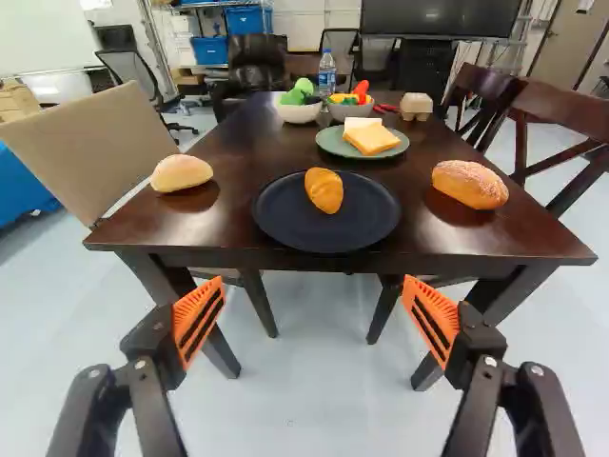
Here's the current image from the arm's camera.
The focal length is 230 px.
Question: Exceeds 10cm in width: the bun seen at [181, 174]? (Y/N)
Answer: N

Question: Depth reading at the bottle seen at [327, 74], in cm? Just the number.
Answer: 82.0

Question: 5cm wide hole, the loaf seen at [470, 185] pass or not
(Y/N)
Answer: N

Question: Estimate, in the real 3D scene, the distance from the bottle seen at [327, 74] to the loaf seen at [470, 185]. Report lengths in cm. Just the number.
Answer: 69.3

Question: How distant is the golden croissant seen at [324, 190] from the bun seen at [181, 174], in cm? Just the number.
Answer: 28.0

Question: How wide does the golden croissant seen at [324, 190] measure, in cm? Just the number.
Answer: 6.5

